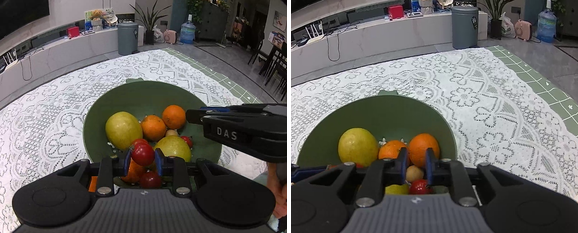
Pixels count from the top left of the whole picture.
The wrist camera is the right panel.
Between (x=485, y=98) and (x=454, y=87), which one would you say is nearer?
(x=485, y=98)

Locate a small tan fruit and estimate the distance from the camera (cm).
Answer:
(414, 173), 20.8 cm

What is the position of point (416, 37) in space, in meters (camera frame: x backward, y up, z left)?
(-1.550, 0.750, 0.157)

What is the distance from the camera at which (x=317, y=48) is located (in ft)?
4.323

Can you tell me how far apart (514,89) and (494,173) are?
1.142ft

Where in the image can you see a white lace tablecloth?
(501,116)

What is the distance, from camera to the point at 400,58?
147.7cm

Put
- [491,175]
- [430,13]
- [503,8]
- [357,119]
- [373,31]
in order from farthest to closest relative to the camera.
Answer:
[503,8]
[430,13]
[373,31]
[357,119]
[491,175]

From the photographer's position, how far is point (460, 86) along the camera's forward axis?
396 mm

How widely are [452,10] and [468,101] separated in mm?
1346

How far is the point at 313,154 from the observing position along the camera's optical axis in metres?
0.190

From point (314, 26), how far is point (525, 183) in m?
2.026

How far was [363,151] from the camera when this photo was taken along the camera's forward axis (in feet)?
0.701

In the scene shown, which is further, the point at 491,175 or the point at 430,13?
the point at 430,13

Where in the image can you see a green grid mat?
[571,102]

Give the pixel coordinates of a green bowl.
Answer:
[382, 114]

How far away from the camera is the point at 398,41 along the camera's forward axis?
1531mm

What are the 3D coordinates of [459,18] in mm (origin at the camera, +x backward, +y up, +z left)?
(-1340, 840, -230)

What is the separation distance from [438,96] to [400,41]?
4.526 ft

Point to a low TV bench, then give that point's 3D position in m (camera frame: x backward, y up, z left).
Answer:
[372,35], at (-1.420, 0.753, 0.555)

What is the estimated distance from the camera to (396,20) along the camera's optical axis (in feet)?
4.653

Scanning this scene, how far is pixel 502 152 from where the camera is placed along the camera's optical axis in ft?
0.855
